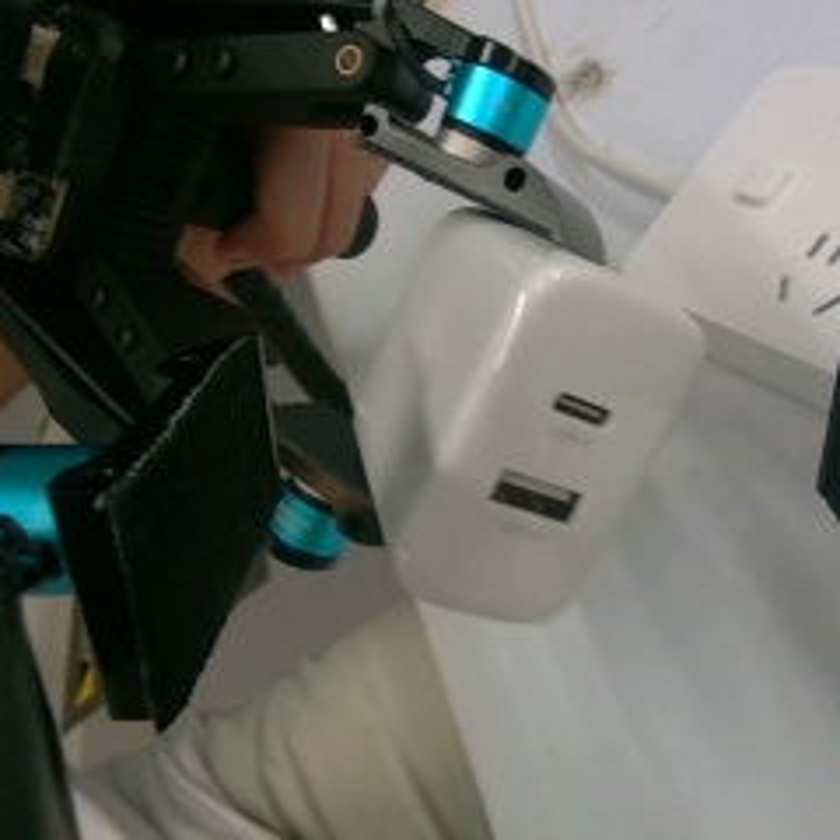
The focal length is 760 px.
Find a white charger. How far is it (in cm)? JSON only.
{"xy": [519, 397], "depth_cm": 9.2}
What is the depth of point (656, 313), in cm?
9.1
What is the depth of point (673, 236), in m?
0.231
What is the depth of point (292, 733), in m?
0.404
